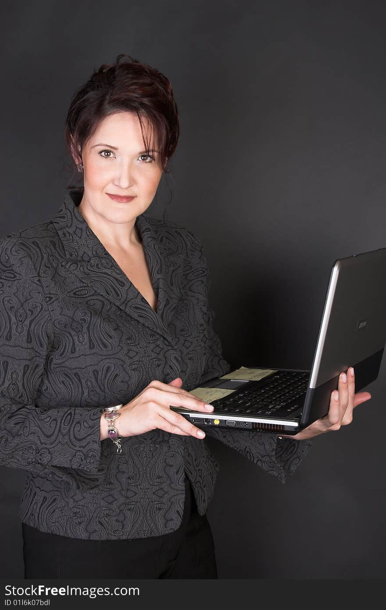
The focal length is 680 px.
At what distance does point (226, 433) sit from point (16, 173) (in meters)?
1.35

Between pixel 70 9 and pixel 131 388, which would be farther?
pixel 70 9

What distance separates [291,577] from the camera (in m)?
2.68

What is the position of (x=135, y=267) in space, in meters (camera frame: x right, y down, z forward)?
(-0.16, -0.10, 1.88)

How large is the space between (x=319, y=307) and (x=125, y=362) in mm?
1132

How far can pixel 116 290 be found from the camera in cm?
167

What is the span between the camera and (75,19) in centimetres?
251

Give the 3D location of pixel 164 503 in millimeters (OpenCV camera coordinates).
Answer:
(-69, 486, 1664)

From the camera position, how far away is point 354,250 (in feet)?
8.20

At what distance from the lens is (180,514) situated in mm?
1672

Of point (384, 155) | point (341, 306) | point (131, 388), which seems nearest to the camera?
point (341, 306)

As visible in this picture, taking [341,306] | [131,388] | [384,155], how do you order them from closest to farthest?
[341,306] < [131,388] < [384,155]

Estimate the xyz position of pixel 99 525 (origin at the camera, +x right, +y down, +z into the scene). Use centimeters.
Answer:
(-22, 52, 161)

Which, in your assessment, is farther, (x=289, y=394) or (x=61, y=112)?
(x=61, y=112)

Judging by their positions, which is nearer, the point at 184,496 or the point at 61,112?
the point at 184,496

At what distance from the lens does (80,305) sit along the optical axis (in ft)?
5.24

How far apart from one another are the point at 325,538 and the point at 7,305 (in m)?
1.72

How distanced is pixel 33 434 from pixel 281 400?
1.84 ft

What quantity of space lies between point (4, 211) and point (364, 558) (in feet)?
6.30

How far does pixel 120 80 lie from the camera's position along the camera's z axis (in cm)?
171

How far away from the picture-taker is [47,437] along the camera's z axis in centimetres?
150

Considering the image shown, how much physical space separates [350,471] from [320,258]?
821 mm

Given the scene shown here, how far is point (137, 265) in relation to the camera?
1.90 meters
